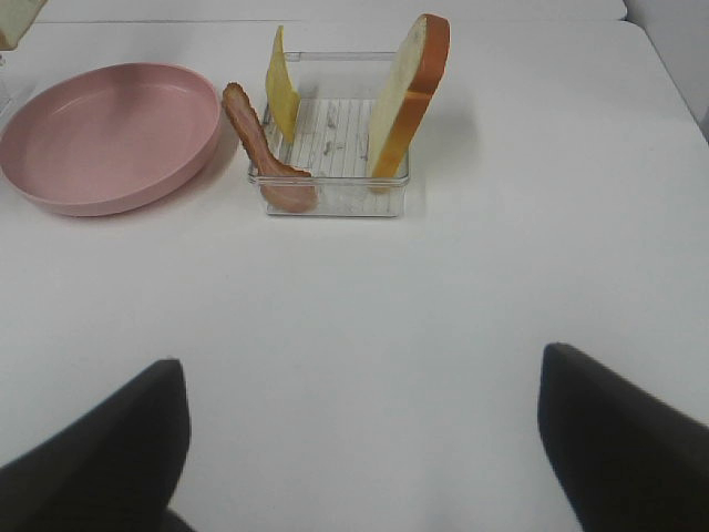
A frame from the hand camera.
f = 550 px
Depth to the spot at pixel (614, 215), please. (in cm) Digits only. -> 46.9
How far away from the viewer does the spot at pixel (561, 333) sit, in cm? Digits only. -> 39.9
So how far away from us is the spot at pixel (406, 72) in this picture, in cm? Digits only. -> 44.3
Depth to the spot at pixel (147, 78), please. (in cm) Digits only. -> 59.4
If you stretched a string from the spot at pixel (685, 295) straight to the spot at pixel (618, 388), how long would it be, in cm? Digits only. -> 37.7
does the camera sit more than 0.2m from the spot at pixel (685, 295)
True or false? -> True.
